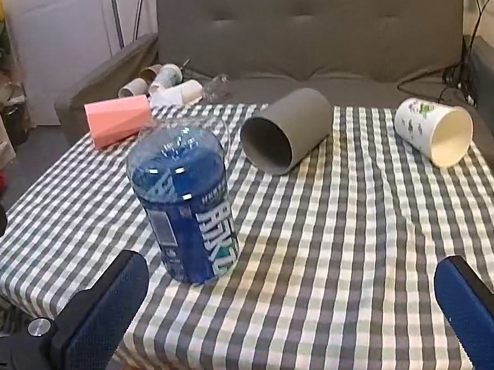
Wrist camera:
Q: Would the blue soda bottle at (176, 164) need a longer hook than the grey cup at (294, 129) to pull it in to the camera?
A: No.
Q: If the grey cup were nudged slightly leftward in the image, would it get farther sideways from the blue soda bottle at (176, 164)?
A: No.
Q: In 'the grey cup is ___ the camera than the blue soda bottle at (176, 164)', which phrase, farther from or closer to, would make the sentence wrong?
A: Closer to.
Q: To carry the grey cup over to the blue soda bottle at (176, 164), should the arm head toward the right side of the frame?
A: No.
